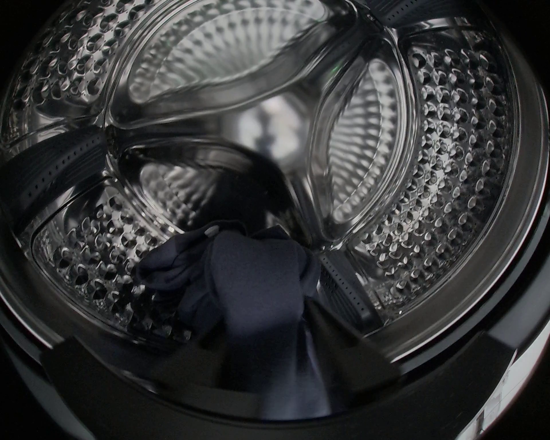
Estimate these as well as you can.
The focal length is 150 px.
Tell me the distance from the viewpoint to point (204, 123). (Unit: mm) 160 millimetres.
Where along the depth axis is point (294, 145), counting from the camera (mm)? 185 millimetres.
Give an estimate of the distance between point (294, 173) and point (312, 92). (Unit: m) 0.111 metres.
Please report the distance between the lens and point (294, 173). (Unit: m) 0.209 metres.
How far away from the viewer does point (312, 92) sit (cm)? 14.4 centimetres.
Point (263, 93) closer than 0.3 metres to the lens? Yes.
